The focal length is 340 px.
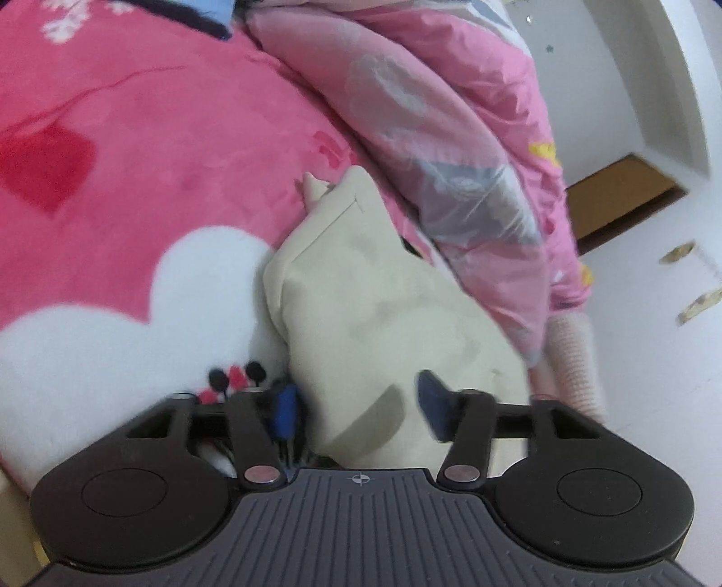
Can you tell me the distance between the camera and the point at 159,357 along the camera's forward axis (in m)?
0.105

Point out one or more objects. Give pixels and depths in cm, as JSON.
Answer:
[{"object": "bunched cream-coloured soft fabric garment", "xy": [375, 306], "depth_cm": 17.9}, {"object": "rumpled pink printed quilt", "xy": [451, 149], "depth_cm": 41.3}]

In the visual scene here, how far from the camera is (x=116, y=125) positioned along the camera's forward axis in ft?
0.378

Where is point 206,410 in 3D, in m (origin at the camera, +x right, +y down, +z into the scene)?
(-0.045, 0.032, 0.087)

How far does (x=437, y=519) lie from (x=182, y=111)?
0.742 ft

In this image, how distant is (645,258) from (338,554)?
222.4 cm

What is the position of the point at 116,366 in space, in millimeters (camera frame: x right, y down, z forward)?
(-82, 22, 90)

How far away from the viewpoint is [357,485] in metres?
0.061

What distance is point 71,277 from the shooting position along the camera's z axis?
8.5 cm

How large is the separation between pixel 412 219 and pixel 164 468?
46.5 centimetres

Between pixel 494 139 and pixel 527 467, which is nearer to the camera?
pixel 527 467

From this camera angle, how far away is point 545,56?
165.6 cm

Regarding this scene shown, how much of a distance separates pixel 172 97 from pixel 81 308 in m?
0.148

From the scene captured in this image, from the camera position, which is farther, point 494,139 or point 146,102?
point 494,139

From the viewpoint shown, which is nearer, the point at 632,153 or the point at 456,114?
the point at 456,114

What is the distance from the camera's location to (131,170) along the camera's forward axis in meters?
0.118

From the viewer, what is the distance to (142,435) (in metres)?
0.072

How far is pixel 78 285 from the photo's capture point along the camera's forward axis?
0.086 metres
